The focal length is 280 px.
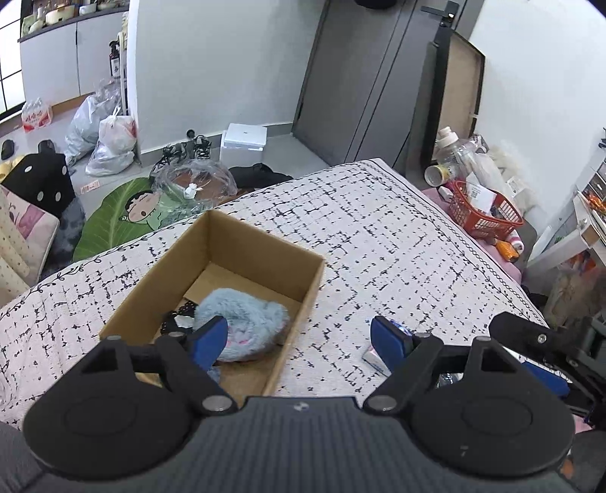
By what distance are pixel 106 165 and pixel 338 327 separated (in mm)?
1247

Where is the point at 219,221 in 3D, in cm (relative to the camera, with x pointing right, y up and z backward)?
(-9.6, 3.7, -32.2)

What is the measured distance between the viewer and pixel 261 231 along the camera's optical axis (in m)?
0.31

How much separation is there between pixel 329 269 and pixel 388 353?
1.002 feet

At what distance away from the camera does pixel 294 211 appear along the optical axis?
0.47 m

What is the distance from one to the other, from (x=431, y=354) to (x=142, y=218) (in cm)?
110.2

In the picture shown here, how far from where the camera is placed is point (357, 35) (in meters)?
1.01

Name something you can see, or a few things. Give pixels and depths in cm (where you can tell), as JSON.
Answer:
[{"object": "red basket", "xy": [481, 212]}, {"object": "green leaf mat", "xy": [114, 216], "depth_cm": 93.1}, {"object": "dark door", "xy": [360, 76], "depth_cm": 111.4}, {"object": "white box", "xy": [241, 142], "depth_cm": 118.3}, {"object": "open cardboard box", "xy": [303, 281]}, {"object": "patterned bedspread", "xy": [379, 227], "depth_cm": 49.1}]

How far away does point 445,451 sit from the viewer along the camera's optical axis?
40 millimetres

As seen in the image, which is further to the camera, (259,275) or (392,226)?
(392,226)

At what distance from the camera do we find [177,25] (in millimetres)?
767

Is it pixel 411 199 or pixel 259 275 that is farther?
pixel 411 199

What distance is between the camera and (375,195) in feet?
1.79

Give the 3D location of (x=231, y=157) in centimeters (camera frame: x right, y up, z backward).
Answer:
(-31.1, 42.9, -119.8)

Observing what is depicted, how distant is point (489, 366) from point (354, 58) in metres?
1.41

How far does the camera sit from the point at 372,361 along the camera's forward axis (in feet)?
1.05

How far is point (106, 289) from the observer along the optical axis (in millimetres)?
308

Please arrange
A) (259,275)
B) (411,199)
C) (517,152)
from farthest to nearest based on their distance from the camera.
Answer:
1. (517,152)
2. (411,199)
3. (259,275)
